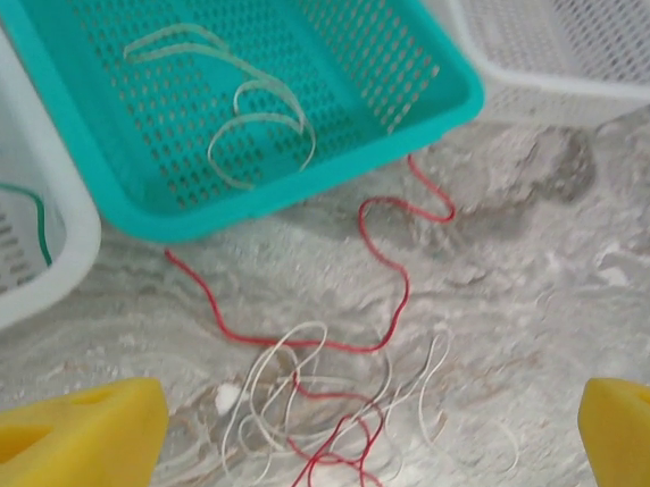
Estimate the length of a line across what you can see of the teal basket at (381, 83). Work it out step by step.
Real span ≈ 26.3 cm
Opposite edges: (44, 102), (482, 102)
Span in pixels = 482 - 44 = 438 px
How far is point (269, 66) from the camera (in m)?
0.404
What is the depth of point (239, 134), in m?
0.365
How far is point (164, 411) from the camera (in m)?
0.095
